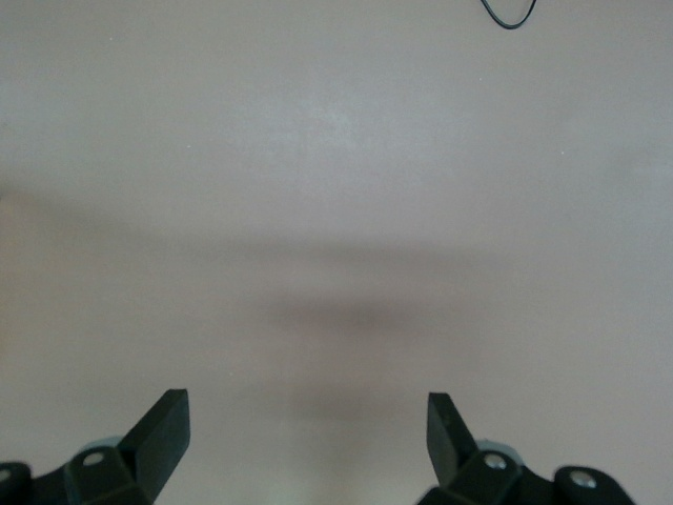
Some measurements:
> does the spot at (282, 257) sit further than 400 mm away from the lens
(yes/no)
yes
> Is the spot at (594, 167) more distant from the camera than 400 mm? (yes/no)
yes
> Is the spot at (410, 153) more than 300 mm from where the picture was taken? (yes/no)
yes
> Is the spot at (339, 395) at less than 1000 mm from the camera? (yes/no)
yes
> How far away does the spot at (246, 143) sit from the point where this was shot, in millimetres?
The spot at (246, 143) sits about 546 mm away.
